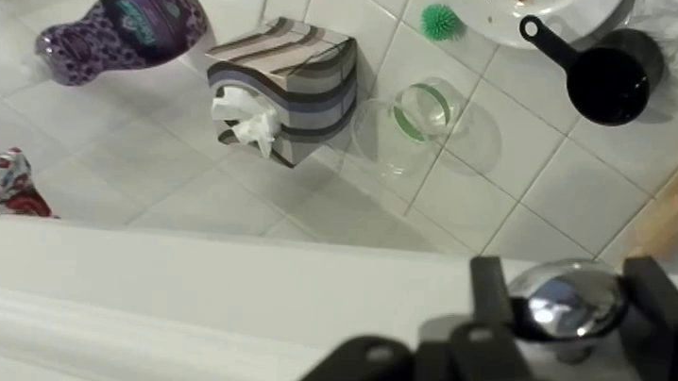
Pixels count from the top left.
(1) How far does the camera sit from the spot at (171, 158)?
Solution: About 89.7 centimeters
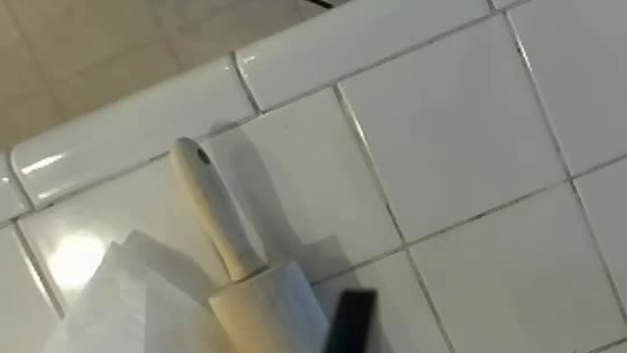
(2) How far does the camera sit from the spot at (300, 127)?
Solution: About 52.8 centimeters
